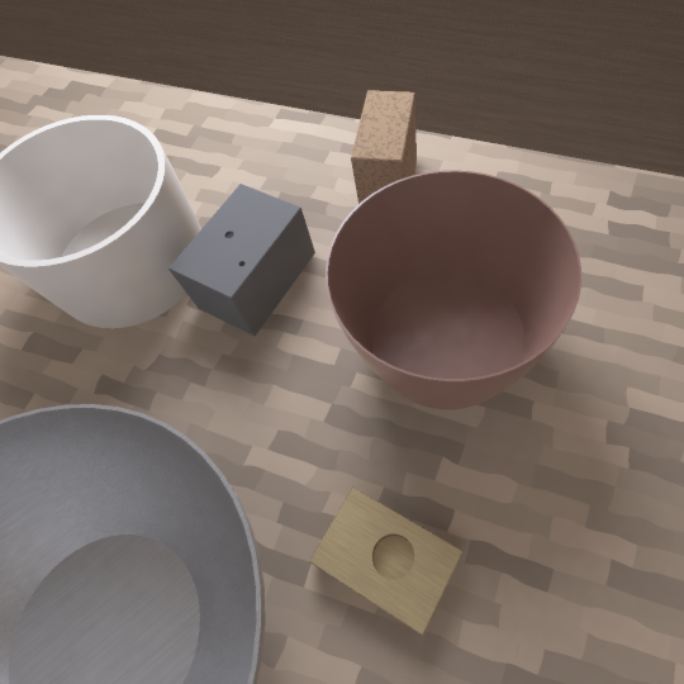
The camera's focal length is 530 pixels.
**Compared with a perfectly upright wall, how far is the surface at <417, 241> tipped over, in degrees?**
13

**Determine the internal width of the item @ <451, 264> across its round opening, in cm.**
14.5

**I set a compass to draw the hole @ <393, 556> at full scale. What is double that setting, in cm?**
2.5

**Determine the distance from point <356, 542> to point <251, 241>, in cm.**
21.5

